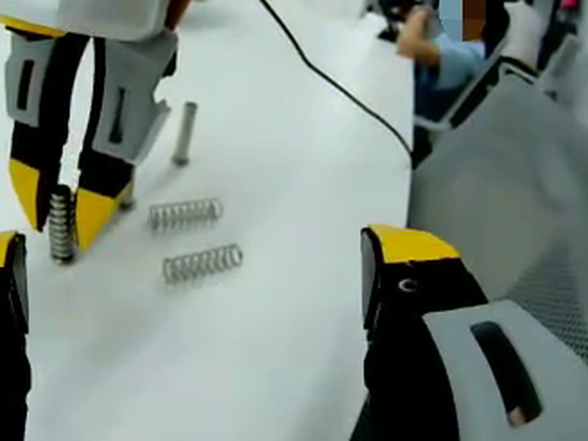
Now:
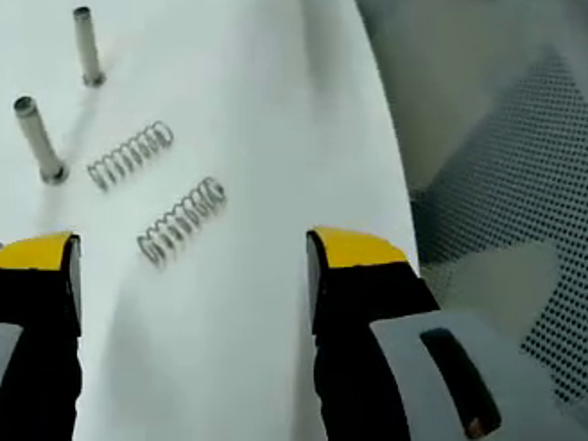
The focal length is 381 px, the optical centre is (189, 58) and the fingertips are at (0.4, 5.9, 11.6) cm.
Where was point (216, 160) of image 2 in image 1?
[246, 239]
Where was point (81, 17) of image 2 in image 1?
[188, 109]
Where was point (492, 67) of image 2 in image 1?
[516, 249]
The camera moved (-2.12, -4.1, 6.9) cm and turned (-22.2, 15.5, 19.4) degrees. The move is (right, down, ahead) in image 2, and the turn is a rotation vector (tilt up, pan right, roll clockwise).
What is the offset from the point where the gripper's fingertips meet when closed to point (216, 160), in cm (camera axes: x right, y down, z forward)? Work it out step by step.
In image 1: (246, 239)
Lens distortion: too large to triangulate
Estimated depth ≈ 21.9 cm
Right of the camera = (x − centre x) × depth / focal length = (216 − 189) × 21.9 / 381 = 1.6 cm
Down from the camera = (y − centre y) × depth / focal length = (160 − 58) × 21.9 / 381 = 5.9 cm
From the fingertips = (right, down, depth) − fingertips = (1.6, 5.9, 21.9) − (0.4, 5.9, 11.6) = (1.2, 0.0, 10.3) cm
Would the fingertips close on that exact spot? no
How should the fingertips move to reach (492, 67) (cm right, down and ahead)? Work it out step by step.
In image 1: (516, 249)
Lens distortion: too large to triangulate
Estimated depth ≈ 21.5 cm
Right of the camera ≈ 22.3 cm
Down from the camera ≈ 0.6 cm
From the fingertips = (right, down, depth) − fingertips = (22.3, 0.6, 21.5) − (0.4, 5.9, 11.6) = (21.9, -5.3, 9.9) cm
Would the fingertips close on that exact spot? no
